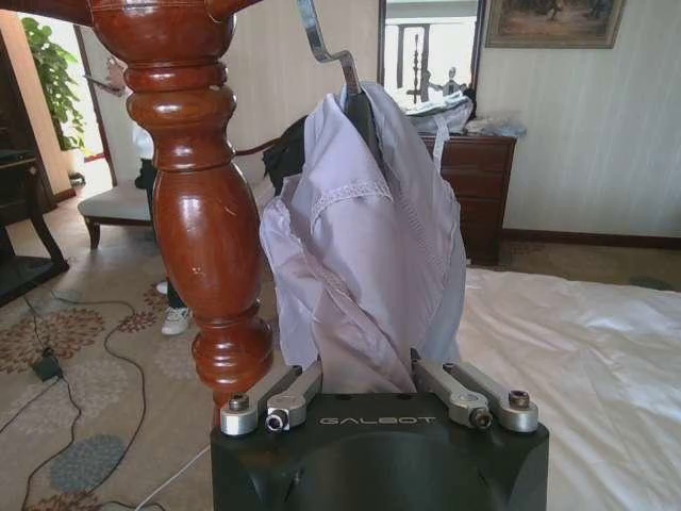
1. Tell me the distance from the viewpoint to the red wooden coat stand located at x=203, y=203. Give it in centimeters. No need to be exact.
about 30 cm
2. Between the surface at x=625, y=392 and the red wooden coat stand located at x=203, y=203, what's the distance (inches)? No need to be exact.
about 43 in
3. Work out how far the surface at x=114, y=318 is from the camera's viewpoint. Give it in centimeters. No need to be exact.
about 238 cm
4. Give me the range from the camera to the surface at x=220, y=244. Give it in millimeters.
about 316 mm
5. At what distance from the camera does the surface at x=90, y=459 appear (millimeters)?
about 1542 mm
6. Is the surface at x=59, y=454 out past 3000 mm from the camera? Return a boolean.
false
